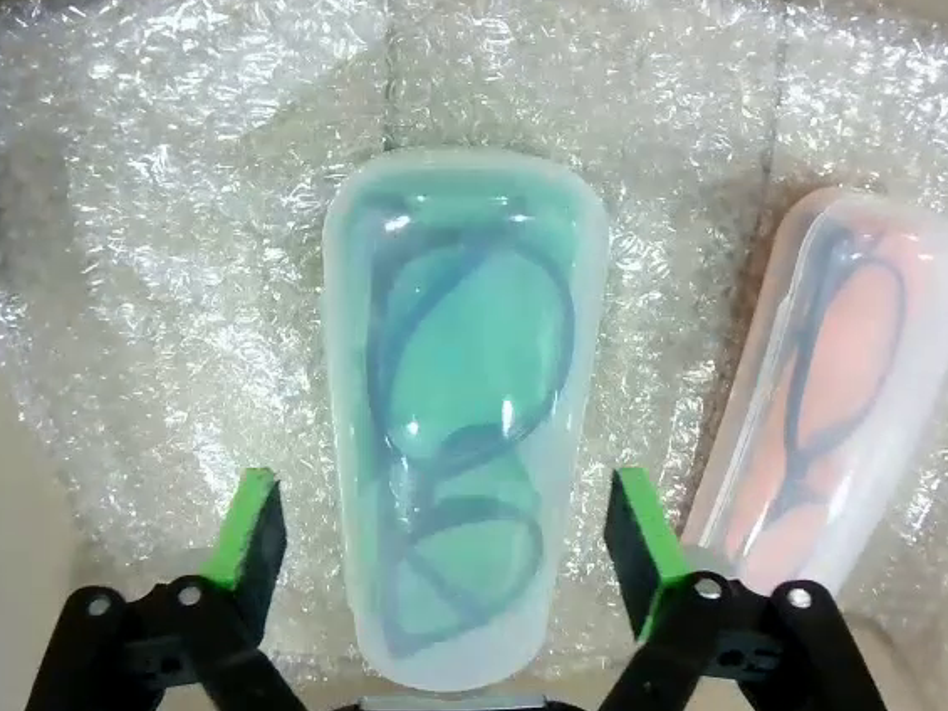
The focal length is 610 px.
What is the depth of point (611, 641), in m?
0.201
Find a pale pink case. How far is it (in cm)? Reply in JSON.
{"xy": [839, 389], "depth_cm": 14.5}
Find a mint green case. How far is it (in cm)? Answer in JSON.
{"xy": [463, 406], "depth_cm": 13.7}
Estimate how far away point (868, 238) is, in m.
0.127
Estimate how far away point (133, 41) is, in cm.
11.1
